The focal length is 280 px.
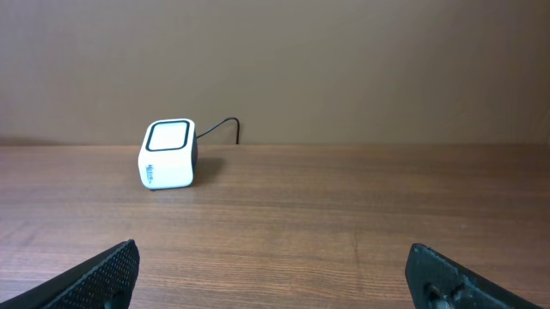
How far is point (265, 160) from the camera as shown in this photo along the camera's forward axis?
0.569 metres

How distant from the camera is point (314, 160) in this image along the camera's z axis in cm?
56.0

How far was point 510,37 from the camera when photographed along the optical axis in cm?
51.1

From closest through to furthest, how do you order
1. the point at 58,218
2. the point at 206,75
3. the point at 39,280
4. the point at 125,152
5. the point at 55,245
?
1. the point at 39,280
2. the point at 55,245
3. the point at 58,218
4. the point at 206,75
5. the point at 125,152

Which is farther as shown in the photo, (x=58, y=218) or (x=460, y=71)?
(x=460, y=71)

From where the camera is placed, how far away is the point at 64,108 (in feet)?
2.152

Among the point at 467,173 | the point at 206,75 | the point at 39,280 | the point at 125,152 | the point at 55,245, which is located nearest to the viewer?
the point at 39,280

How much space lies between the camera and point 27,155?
641 mm

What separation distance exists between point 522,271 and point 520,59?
42.9cm

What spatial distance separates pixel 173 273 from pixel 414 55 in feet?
1.824

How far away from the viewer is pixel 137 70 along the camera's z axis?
1.967 feet

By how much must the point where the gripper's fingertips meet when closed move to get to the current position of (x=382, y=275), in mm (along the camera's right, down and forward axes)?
(122, 100, 210)

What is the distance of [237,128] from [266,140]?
0.072 metres

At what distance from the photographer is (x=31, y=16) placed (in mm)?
568

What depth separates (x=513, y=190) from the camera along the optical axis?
442 mm

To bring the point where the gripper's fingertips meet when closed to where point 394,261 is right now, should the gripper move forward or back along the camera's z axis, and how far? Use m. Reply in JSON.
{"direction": "forward", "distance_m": 0.228}

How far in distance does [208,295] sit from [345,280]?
147 mm

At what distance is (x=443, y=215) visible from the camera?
1.286 ft

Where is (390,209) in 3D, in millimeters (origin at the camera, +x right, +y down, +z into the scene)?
(175, 82, 411)

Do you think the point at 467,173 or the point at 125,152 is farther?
the point at 125,152

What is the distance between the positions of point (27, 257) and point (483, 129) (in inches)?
32.36

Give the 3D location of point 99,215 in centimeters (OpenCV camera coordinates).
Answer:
(-26.6, 9.4, 42.5)

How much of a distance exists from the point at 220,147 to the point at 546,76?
0.670m

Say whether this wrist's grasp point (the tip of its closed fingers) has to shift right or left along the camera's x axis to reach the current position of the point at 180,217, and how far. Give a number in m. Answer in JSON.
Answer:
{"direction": "left", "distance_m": 0.137}

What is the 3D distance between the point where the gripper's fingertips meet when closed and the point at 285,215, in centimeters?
31.9

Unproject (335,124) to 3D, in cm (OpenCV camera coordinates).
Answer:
(13.9, -6.4, 61.5)
